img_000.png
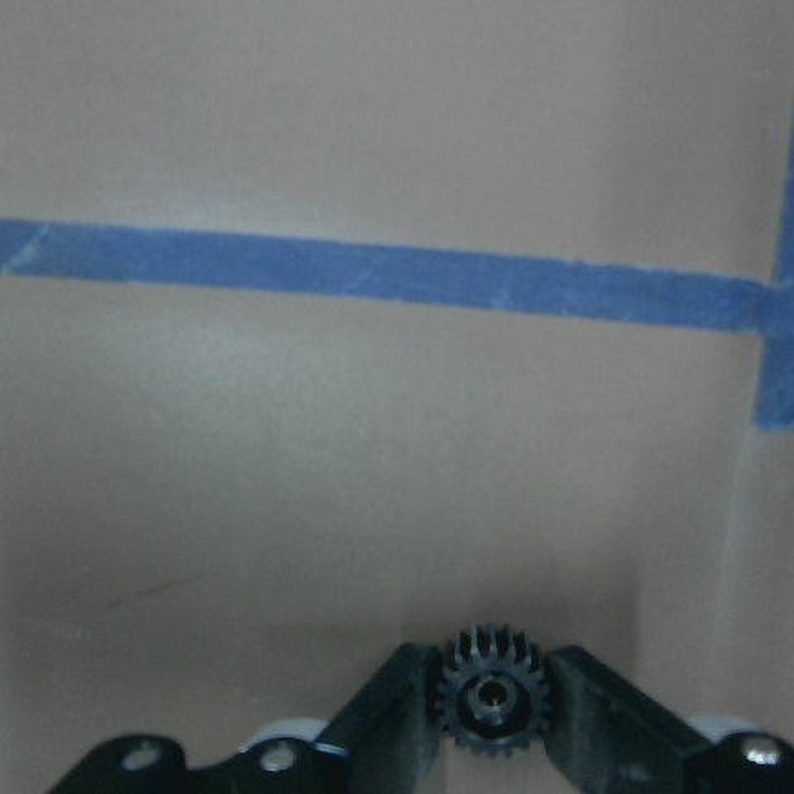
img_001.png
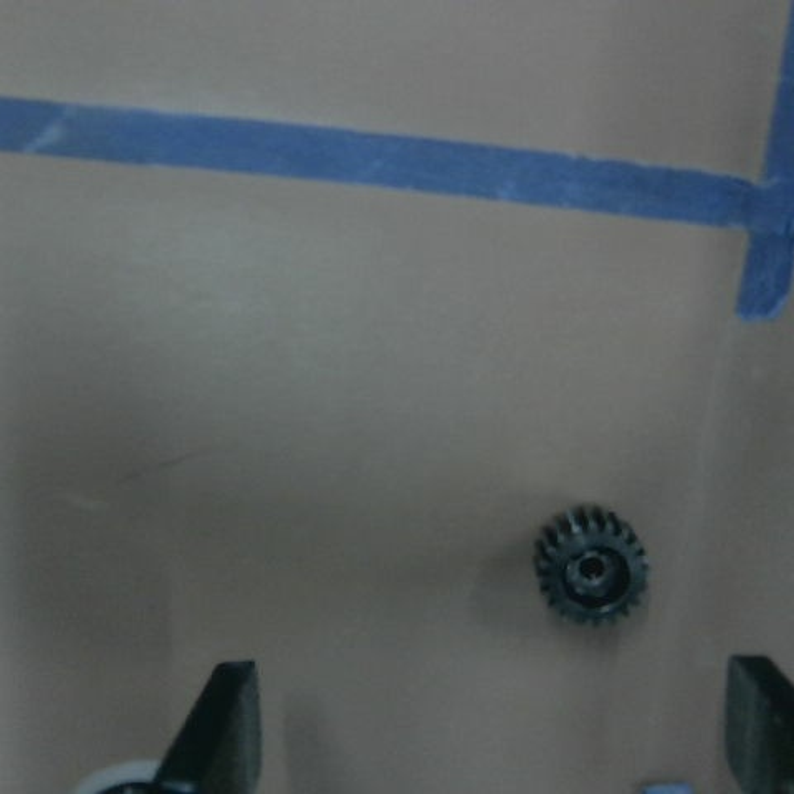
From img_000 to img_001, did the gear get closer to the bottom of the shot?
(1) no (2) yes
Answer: 1
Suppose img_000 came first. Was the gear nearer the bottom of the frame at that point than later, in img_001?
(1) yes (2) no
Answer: 1
